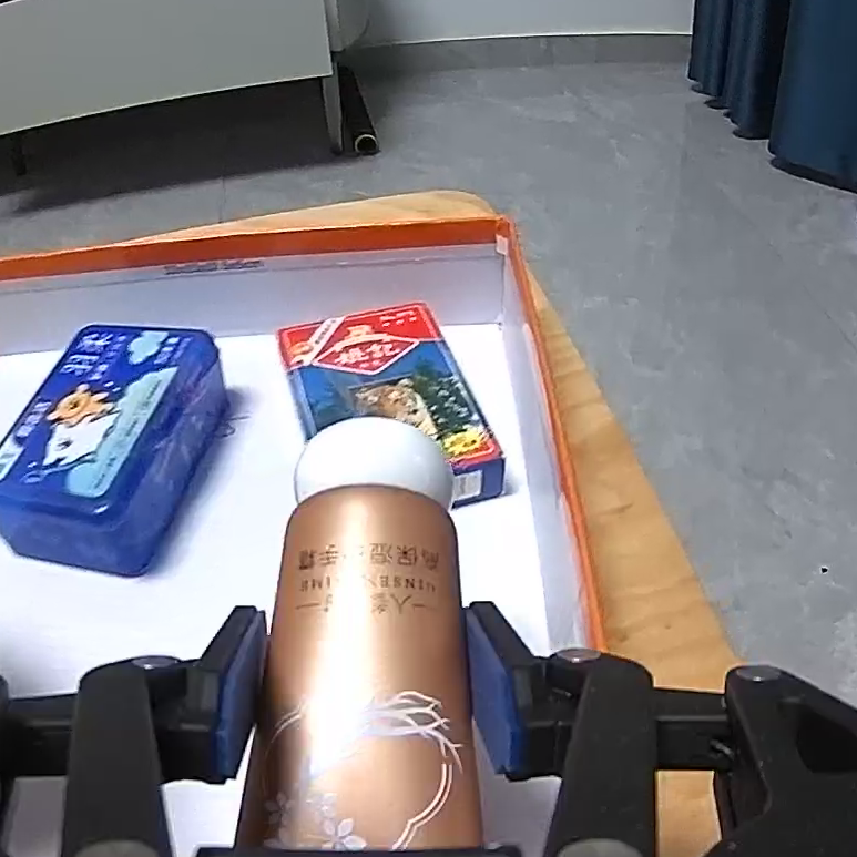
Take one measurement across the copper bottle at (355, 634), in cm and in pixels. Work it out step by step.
True span ≈ 3.1 cm
Endpoints: (269, 634), (463, 634)
Span in pixels = 463 − 269 = 194 px
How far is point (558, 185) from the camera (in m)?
1.217
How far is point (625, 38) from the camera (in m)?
1.544
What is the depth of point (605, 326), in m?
0.949
